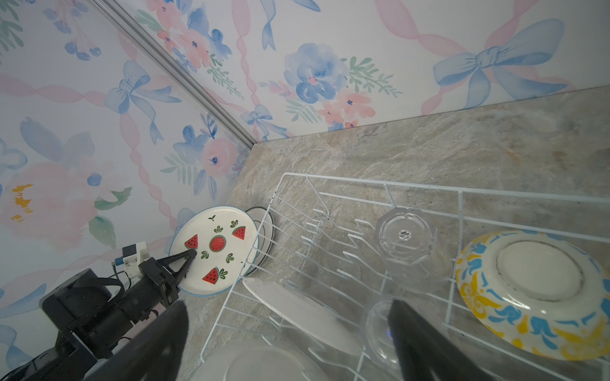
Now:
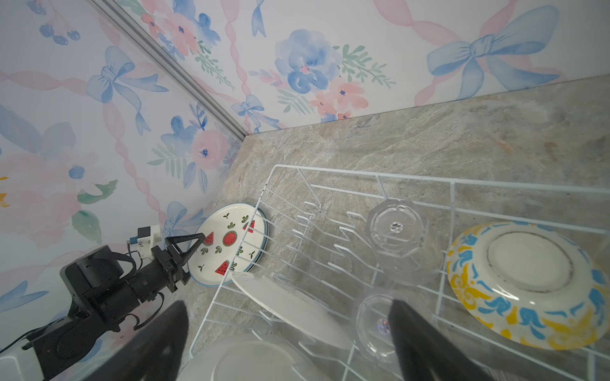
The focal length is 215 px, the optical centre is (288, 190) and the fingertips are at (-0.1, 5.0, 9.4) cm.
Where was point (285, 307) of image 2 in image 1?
[295, 312]
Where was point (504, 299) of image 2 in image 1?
[514, 308]
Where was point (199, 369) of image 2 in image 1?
[210, 373]
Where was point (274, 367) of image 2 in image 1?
[284, 372]
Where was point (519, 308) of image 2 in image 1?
[530, 317]
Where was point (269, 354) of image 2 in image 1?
[279, 360]
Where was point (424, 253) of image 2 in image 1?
[433, 261]
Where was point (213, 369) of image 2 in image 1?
[224, 373]
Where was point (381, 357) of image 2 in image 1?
[391, 363]
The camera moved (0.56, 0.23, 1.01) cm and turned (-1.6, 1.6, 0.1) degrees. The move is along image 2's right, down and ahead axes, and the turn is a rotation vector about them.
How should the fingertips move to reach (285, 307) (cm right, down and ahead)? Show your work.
Same point in image 1: (295, 312)
Lens distortion: small
Corrected for the turn = (295, 312) rotated by (1.6, -1.6, -0.1) degrees = (289, 304)
Parallax in x = 289 - 285 = 4 px, too small to triangulate
Estimated depth ≈ 23.4 cm
Right of the camera ≈ -0.3 cm
Down from the camera ≈ 12.0 cm
Offset = (right, down, depth) - fingertips = (-0.3, 12.0, 23.4) - (-0.1, 5.0, 9.4) = (-0.2, 7.0, 14.0) cm
Between the fingers? no
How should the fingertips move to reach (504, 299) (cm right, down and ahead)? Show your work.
Same point in image 1: (514, 308)
Lens distortion: small
Corrected for the turn = (514, 308) rotated by (1.6, -1.6, -0.1) degrees = (499, 297)
Parallax in x = 499 - 504 = -5 px, too small to triangulate
Estimated depth ≈ 19.9 cm
Right of the camera ≈ 20.1 cm
Down from the camera ≈ 9.4 cm
Offset = (right, down, depth) - fingertips = (20.1, 9.4, 19.9) - (-0.1, 5.0, 9.4) = (20.2, 4.4, 10.5) cm
Between the fingers? no
